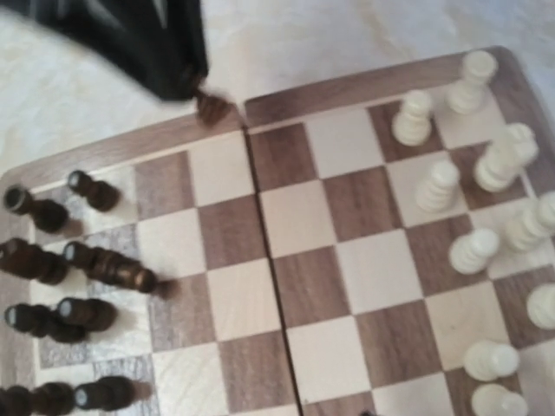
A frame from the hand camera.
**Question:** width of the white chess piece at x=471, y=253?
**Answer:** Best guess: 1.5 cm.

